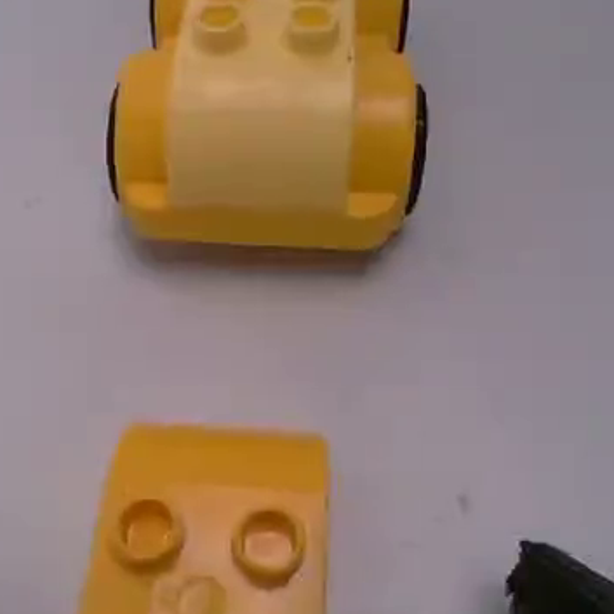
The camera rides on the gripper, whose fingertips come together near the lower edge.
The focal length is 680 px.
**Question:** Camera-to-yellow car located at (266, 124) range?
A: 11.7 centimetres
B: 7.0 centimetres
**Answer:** A: 11.7 centimetres

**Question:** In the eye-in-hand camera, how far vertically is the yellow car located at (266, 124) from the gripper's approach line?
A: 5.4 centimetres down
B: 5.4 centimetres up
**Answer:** B: 5.4 centimetres up

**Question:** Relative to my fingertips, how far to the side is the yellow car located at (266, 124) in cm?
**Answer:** 0.9 centimetres to the right

